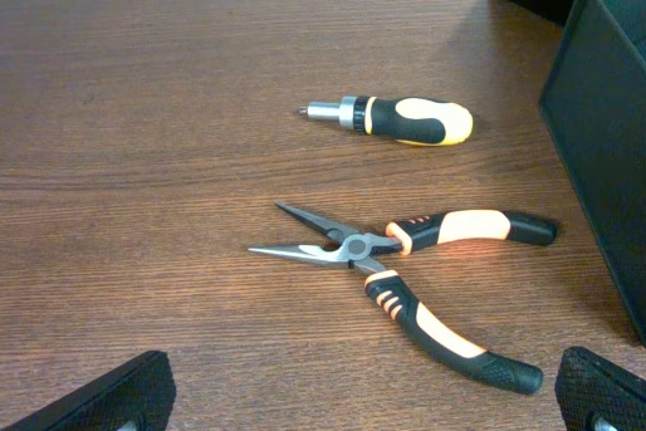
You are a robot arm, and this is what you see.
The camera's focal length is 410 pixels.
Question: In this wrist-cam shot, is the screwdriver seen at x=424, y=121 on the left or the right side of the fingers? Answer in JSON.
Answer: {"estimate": "right"}

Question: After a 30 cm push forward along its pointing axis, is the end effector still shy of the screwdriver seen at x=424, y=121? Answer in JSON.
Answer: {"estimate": false}

